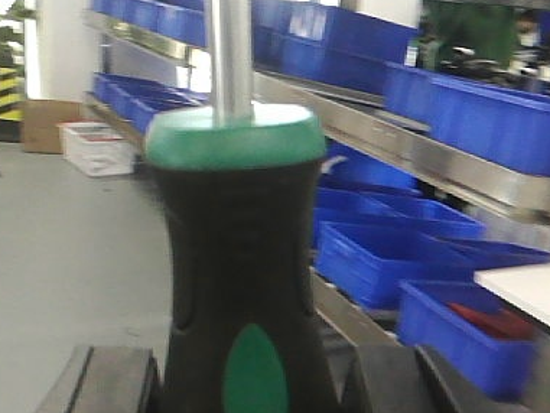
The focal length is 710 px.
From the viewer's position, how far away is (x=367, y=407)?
100 mm

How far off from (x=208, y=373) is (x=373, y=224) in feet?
7.503

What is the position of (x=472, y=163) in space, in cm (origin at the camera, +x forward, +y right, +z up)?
(153.7, 42.0, 9.0)

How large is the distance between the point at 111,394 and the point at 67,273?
2.820 m

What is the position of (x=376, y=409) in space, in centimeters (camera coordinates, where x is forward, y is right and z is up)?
(9.9, 1.4, -2.8)

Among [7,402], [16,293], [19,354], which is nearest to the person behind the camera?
[7,402]

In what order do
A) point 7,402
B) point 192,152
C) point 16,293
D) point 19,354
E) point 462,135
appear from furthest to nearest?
1. point 16,293
2. point 19,354
3. point 7,402
4. point 462,135
5. point 192,152

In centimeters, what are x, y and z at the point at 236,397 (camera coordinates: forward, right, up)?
(10.2, -0.6, -2.7)

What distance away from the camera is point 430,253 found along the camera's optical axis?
231.4 cm

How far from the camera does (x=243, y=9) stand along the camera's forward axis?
0.318ft

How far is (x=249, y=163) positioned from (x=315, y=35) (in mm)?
2786

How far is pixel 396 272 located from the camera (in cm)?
198.8

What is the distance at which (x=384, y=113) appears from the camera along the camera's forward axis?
2111 mm

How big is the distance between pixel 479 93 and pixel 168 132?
1.508 m

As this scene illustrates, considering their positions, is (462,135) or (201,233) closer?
(201,233)

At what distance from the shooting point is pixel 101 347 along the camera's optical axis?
11.5cm

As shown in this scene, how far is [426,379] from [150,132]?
54mm

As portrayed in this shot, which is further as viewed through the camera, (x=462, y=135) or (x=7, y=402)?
(x=7, y=402)

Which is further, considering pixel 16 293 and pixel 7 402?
pixel 16 293

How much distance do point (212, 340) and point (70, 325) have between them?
2455 mm

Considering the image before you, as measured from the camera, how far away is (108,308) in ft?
8.423

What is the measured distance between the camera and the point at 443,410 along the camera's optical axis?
0.319ft

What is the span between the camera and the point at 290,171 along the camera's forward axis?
10.0 cm
